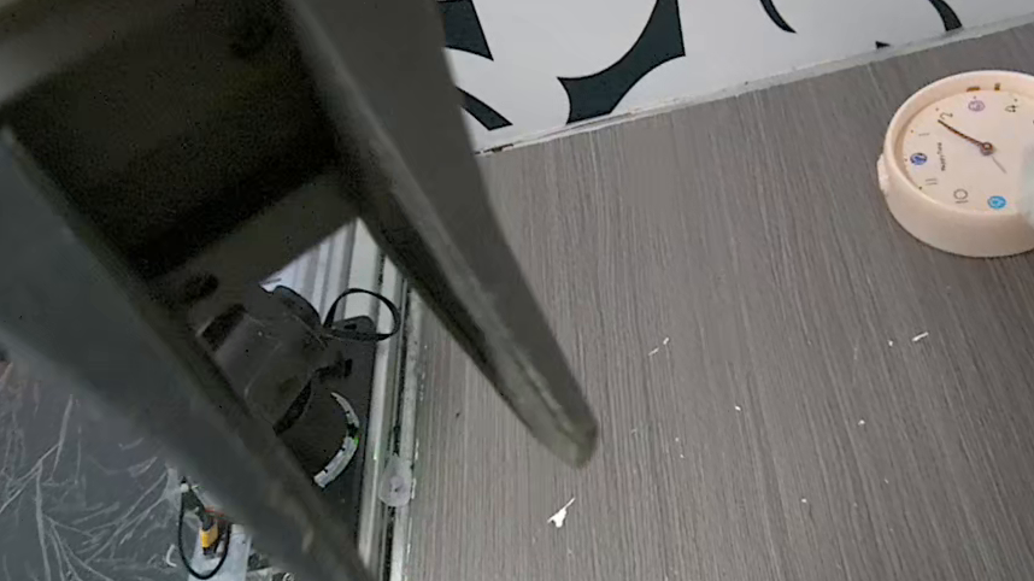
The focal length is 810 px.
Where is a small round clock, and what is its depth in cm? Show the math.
Location: (962, 134)
Endpoints: (940, 249), (1008, 71)
Apparent size = sqrt((1008 - 940)^2 + (249 - 71)^2) = 191 px
True size ≈ 13.1 cm
Distance from the camera = focal length * true size / apparent size = 810 * 13.1 / 191 = 55.6 cm
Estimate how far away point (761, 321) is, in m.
0.535
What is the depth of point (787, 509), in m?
0.462
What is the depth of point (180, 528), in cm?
54.9
